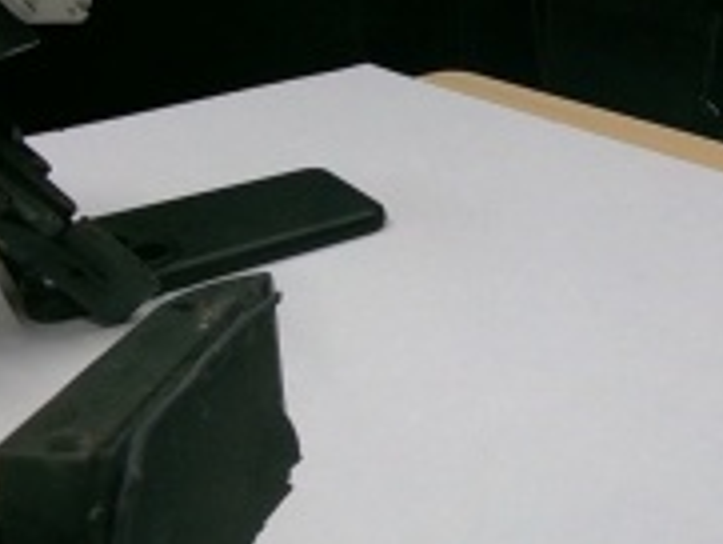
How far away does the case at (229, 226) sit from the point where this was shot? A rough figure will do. roughly 432 millimeters
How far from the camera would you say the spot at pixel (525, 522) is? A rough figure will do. roughly 253 millimeters
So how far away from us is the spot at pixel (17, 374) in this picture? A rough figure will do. roughly 350 millimeters
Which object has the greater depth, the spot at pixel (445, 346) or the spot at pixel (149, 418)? the spot at pixel (445, 346)
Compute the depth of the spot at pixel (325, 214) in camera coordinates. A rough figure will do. roughly 438 millimeters
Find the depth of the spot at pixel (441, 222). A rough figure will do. roughly 444 millimeters
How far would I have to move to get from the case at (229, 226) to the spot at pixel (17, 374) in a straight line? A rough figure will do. roughly 119 millimeters
